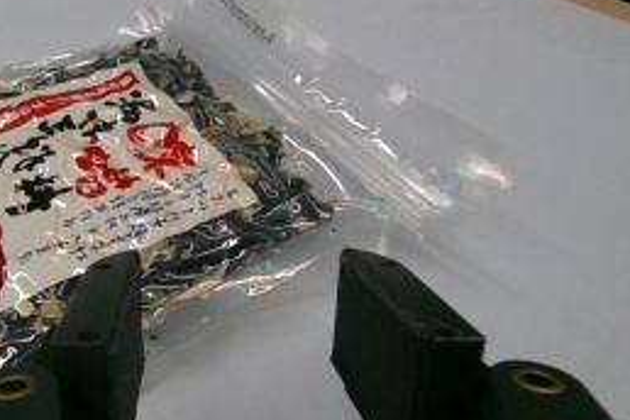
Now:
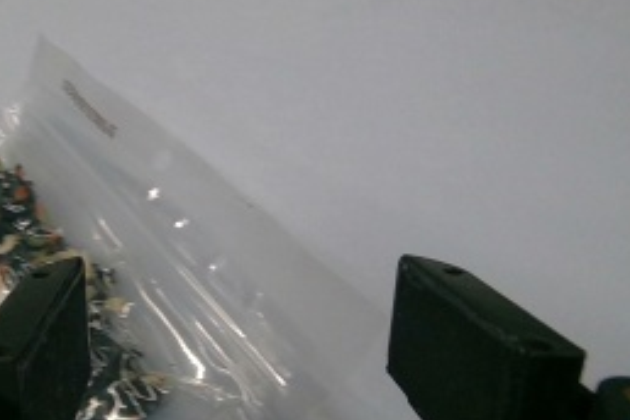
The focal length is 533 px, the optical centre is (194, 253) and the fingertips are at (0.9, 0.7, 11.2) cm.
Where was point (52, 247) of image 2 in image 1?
[225, 107]
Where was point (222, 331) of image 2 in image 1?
[381, 175]
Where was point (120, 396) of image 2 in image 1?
[303, 205]
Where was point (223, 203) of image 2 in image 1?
[381, 95]
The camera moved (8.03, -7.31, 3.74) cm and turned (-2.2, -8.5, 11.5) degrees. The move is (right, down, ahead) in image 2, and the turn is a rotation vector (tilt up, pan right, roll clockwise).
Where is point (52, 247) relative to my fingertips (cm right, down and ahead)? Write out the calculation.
Same point in image 1: (225, 107)
Lens distortion: small
With the camera's turn undone = (225, 107) rotated by (2.2, 8.5, -11.5) degrees = (273, 71)
Parallax in x = 273 - 52 = 221 px
Pixels from centre = 273 - 194 = 79 px
Depth = (focal length × move right - pixels from centre × move ahead) / parallax = (533 × 8.03 - 79 × 3.74) / 221 = (4279.99 - 295.46) / 221 = 3984.53 / 221 = 18.0 cm
Right of the camera = (x - centre x) × depth / focal length = (52 - 194) × 18.0 / 533 = -4.8 cm
Down from the camera = (y - centre y) × depth / focal length = (247 - 253) × 18.0 / 533 = -0.2 cm
From the fingertips = (right, down, depth) - fingertips = (-4.8, -0.2, 18.0) - (0.9, 0.7, 11.2) = (-5.7, -0.9, 6.8) cm
Between the fingers? no
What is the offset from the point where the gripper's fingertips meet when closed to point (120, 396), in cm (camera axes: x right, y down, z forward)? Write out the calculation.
Same point in image 1: (303, 205)
Lens distortion: small
With the camera's turn undone = (303, 205) rotated by (2.2, 8.5, -11.5) degrees = (374, 152)
Parallax in x = 374 - 120 = 254 px
Pixels from centre = 374 - 194 = 180 px
Depth = (focal length × move right - pixels from centre × move ahead) / parallax = (533 × 8.03 - 180 × 3.74) / 254 = (4279.99 - 673.2) / 254 = 3606.79 / 254 = 14.2 cm
Right of the camera = (x - centre x) × depth / focal length = (120 - 194) × 14.2 / 533 = -2.0 cm
Down from the camera = (y - centre y) × depth / focal length = (396 - 253) × 14.2 / 533 = 3.8 cm
From the fingertips = (right, down, depth) - fingertips = (-2.0, 3.8, 14.2) - (0.9, 0.7, 11.2) = (-2.9, 3.1, 3.0) cm
Between the fingers? no
